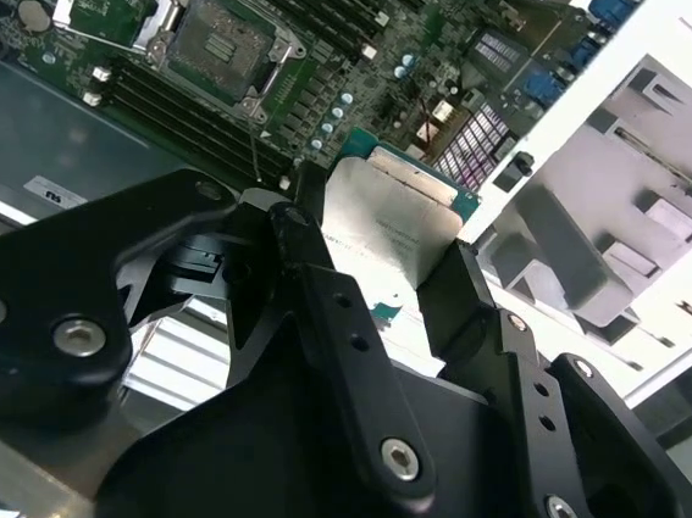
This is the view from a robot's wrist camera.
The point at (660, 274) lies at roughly 43.6 centimetres from the camera.
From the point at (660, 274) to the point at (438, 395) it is 44.0 centimetres.
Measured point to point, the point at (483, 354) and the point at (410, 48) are 27.4 centimetres apart.
